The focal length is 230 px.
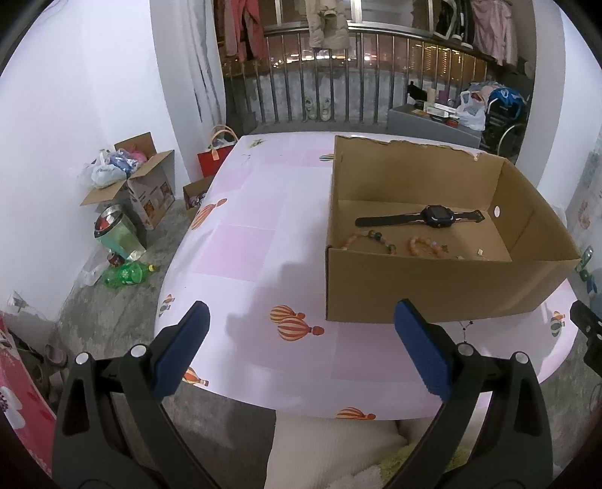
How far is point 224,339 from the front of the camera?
0.22 metres

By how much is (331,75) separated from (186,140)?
5.035 feet

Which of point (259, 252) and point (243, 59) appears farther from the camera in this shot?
point (243, 59)

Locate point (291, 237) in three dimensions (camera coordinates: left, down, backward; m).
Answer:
(0.016, -0.004, -0.319)

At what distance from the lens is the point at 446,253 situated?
27.3cm

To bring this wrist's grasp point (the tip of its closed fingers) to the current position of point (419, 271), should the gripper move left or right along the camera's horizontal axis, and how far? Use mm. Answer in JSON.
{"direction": "right", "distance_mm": 84}

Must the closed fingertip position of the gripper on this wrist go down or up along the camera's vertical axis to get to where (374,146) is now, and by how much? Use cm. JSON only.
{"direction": "up", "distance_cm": 16.8}

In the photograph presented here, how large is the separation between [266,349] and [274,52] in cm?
238.0

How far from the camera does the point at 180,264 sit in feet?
1.04

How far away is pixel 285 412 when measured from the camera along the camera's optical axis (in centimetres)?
17.2

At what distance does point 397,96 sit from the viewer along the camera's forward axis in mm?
1797

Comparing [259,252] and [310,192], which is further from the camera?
[310,192]

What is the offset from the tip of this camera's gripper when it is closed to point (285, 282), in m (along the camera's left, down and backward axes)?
(0.019, 0.015, -0.137)

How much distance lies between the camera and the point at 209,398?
546 millimetres

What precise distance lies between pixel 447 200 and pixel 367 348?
0.921 ft

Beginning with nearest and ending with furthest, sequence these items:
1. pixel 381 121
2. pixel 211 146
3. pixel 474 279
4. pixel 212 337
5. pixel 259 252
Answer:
pixel 474 279
pixel 212 337
pixel 259 252
pixel 211 146
pixel 381 121

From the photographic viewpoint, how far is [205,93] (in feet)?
3.44

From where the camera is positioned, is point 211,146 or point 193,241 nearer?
point 193,241

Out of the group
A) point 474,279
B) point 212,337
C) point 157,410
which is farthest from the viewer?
point 212,337

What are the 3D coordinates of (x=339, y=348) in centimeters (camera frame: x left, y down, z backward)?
(-3.7, 10.7, -20.9)

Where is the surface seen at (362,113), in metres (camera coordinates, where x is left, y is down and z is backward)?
(-0.597, -1.255, -2.005)

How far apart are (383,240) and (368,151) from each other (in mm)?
127

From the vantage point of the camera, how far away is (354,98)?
6.294 ft

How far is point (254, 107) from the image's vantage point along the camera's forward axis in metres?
2.11

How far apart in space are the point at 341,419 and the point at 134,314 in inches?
36.67

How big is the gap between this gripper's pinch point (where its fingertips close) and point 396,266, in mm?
70

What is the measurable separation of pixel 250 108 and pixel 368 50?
1.34 meters
